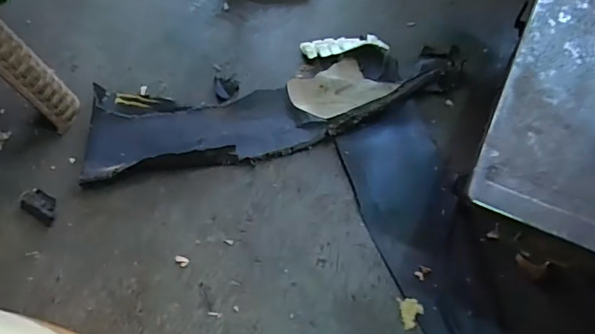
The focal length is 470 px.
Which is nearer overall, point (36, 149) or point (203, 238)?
point (203, 238)

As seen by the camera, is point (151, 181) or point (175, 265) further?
point (151, 181)

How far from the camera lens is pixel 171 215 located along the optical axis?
61.3 cm

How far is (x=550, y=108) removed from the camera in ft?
1.255

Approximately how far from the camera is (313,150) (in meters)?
0.650

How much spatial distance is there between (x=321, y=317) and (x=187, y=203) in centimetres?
22.6

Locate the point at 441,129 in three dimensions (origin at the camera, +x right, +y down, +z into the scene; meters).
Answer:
(0.191, -0.049, 0.626)

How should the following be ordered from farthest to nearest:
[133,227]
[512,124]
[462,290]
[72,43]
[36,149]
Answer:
[72,43], [36,149], [133,227], [462,290], [512,124]

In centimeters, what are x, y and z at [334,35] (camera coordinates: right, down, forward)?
(5.8, -20.7, 74.5)

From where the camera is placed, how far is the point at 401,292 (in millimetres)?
549

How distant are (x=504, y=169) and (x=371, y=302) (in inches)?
9.99

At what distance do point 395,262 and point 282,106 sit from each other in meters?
0.271

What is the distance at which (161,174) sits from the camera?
0.642 metres

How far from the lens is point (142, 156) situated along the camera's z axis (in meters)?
0.630

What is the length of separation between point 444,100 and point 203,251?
0.395 meters

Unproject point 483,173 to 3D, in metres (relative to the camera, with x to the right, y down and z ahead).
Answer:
(0.141, 0.005, 0.357)

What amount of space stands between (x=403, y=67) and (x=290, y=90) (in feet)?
0.561

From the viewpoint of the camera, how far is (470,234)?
1.822 feet

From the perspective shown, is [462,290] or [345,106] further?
[345,106]

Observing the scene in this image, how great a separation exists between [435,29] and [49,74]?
0.565 m

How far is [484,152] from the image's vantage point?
1.201ft

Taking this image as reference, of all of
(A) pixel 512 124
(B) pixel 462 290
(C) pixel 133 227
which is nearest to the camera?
(A) pixel 512 124

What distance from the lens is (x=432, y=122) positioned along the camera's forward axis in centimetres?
66.6
